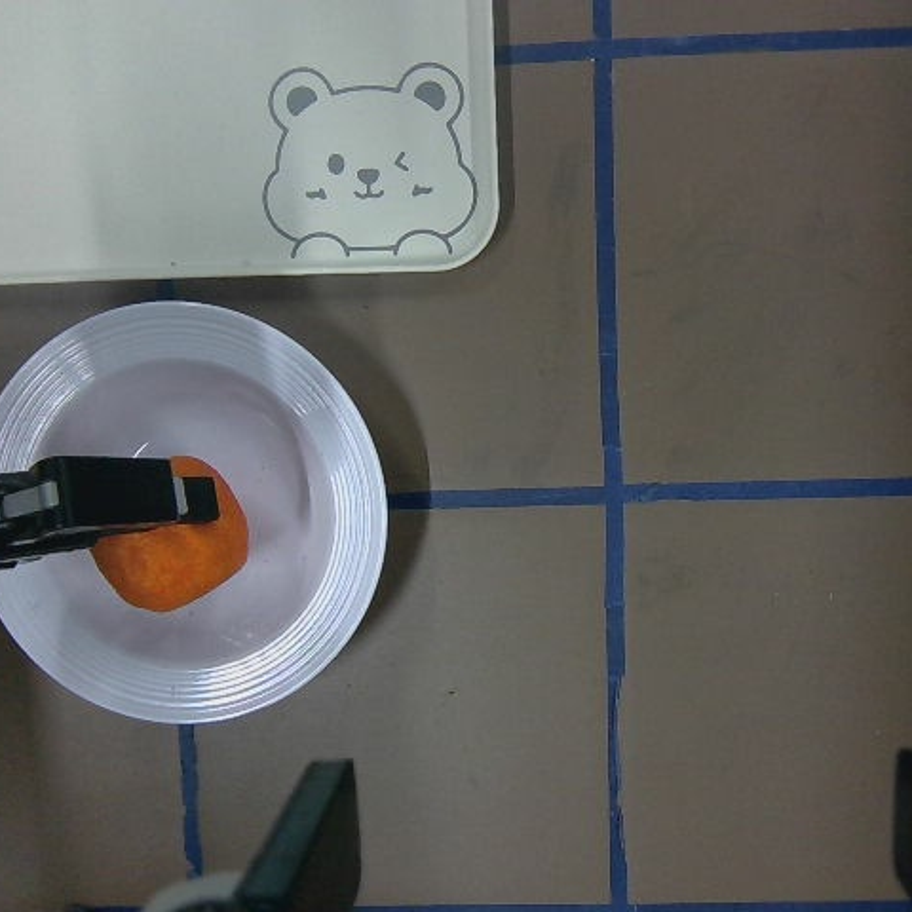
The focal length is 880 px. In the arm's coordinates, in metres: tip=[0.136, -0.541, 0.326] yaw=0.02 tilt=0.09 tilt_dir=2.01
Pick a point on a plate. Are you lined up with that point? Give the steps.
Plate: at (160, 379)
Going straight down, the gripper lands at: (603, 557)
Error right in the picture ≈ -0.232 m
Error up in the picture ≈ 0.102 m
Picture right, in the arm's axes = (cos(yaw), sin(yaw)) = (cos(0.02), sin(0.02)) = (1.000, 0.020)
Picture up, in the arm's axes = (-sin(yaw), cos(yaw)) = (-0.020, 1.000)
Move = error right × picture right + error up × picture up = -0.232 × (1.000, 0.020) + 0.102 × (-0.020, 1.000) = (-0.234, 0.097) m
New position = tip + move = (0.136, -0.541) + (-0.234, 0.097) = (-0.098, -0.444) m
Length of the move = √((-0.234)² + 0.097²) = 0.253 m
Lined up (within 0.02 m)? 0.253 ≥ 0.02, so no
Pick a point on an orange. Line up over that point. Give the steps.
Orange: at (160, 569)
Going straight down, the gripper lands at: (603, 557)
Error right in the picture ≈ -0.213 m
Error up in the picture ≈ 0.006 m
Picture right, in the arm's axes = (cos(yaw), sin(yaw)) = (cos(0.02), sin(0.02)) = (1.000, 0.020)
Picture up, in the arm's axes = (-sin(yaw), cos(yaw)) = (-0.020, 1.000)
Move = error right × picture right + error up × picture up = -0.213 × (1.000, 0.020) + 0.006 × (-0.020, 1.000) = (-0.213, 0.002) m
New position = tip + move = (0.136, -0.541) + (-0.213, 0.002) = (-0.077, -0.539) m
Length of the move = √((-0.213)² + 0.002²) = 0.213 m
Lined up already (within 0.02 m)? 0.213 ≥ 0.02, so no
